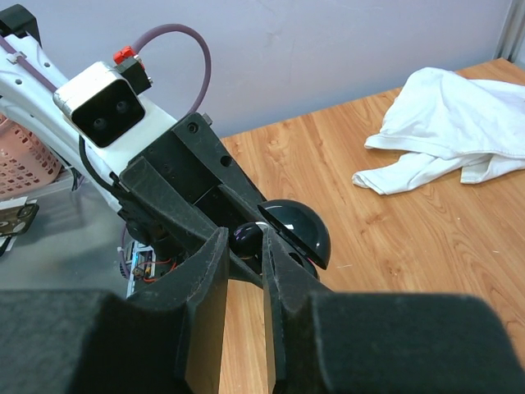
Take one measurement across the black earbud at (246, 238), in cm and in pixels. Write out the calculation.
Actual size ~ 1.7 cm
Edges: (245, 258), (247, 222)
Apparent size = sqrt((247 - 245)**2 + (258 - 222)**2) = 36 px
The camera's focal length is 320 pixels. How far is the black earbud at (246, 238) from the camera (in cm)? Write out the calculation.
Distance from the camera = focal length * actual size / apparent size = 320 * 1.7 / 36 = 15.1 cm
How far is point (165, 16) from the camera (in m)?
0.570
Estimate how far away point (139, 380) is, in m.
0.045
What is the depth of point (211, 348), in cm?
9.1
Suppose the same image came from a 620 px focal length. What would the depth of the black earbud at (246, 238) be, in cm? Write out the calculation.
Distance from the camera = focal length * actual size / apparent size = 620 * 1.7 / 36 = 29.3 cm
